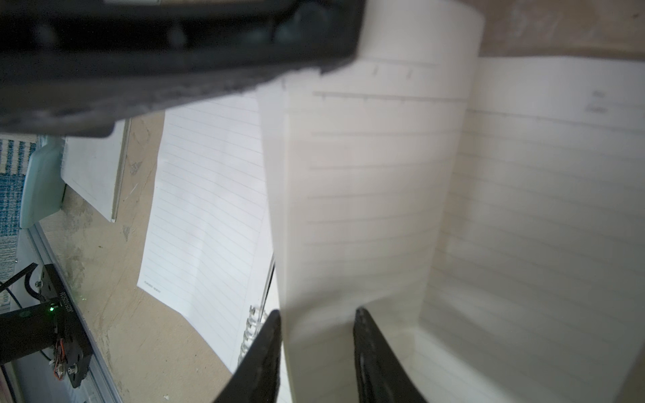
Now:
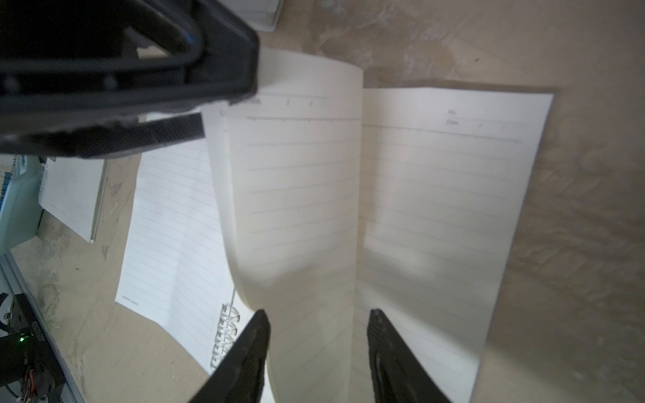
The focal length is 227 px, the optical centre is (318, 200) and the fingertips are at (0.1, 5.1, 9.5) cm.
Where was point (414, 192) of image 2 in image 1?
[521, 205]
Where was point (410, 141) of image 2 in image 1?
[521, 134]
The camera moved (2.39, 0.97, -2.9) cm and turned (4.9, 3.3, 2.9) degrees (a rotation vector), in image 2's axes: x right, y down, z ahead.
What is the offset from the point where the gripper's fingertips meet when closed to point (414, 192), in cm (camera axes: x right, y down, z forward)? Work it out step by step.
Same point in image 1: (521, 205)
Lens distortion: small
Without the rotation = (521, 205) rotated by (-4.9, -3.3, -2.9) degrees = (500, 214)
Parallax in x = 500 - 414 = 86 px
Pixels from centre = 500 - 318 = 182 px
Depth = (focal length × move right - pixels from centre × move ahead) / parallax = (227 × 2.39 - 182 × (-2.9)) / 86 = (542.53 - (-527.8)) / 86 = 1070.33 / 86 = 12.4 cm
Right of the camera = (x - centre x) × depth / focal length = (414 - 318) × 12.4 / 227 = 5.2 cm
Down from the camera = (y - centre y) × depth / focal length = (192 - 200) × 12.4 / 227 = -0.4 cm
From the fingertips = (right, down, depth) - fingertips = (5.2, -0.4, 12.4) - (0.1, 5.1, 9.5) = (5.1, -5.5, 2.9) cm
Between the fingers? no
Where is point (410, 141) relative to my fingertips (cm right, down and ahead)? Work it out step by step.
Same point in image 1: (521, 134)
Lens distortion: small
Without the rotation = (521, 134) rotated by (-4.9, -3.3, -2.9) degrees = (492, 148)
Parallax in x = 492 - 410 = 82 px
Pixels from centre = 492 - 318 = 174 px
Depth = (focal length × move right - pixels from centre × move ahead) / parallax = (227 × 2.39 - 174 × (-2.9)) / 82 = (542.53 - (-504.6)) / 82 = 1047.13 / 82 = 12.8 cm
Right of the camera ≈ 5.2 cm
Down from the camera ≈ -3.1 cm
From the fingertips = (right, down, depth) - fingertips = (5.2, -3.1, 12.8) - (0.1, 5.1, 9.5) = (5.1, -8.2, 3.3) cm
Between the fingers? no
